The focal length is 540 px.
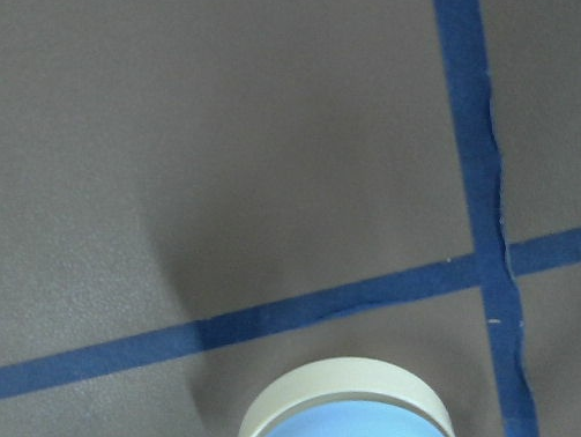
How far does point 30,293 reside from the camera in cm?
14.6

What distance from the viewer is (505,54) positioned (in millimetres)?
126

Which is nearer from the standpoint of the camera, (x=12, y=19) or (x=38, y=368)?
(x=12, y=19)

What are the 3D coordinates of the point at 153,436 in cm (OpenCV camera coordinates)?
(-4.1, 6.5, 16.4)

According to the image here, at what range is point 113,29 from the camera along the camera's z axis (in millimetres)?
123

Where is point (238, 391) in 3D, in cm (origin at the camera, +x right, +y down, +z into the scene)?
(-1.5, 5.0, 15.9)

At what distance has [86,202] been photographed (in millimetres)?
138

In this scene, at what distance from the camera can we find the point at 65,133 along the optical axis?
0.131m

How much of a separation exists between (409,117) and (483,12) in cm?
2.9

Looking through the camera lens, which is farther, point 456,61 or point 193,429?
point 193,429

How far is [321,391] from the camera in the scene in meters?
0.143

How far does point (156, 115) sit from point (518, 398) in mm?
132

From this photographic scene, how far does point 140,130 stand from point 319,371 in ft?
0.263

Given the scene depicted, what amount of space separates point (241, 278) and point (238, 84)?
0.051 m

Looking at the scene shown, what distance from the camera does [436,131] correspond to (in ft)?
0.434

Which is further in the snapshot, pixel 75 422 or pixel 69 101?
pixel 75 422

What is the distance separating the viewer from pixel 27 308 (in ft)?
0.486

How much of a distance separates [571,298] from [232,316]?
0.095 meters

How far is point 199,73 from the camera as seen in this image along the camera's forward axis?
0.126m

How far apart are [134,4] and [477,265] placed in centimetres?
10.9

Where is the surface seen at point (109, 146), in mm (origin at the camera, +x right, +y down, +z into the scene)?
(-45, -18, 132)
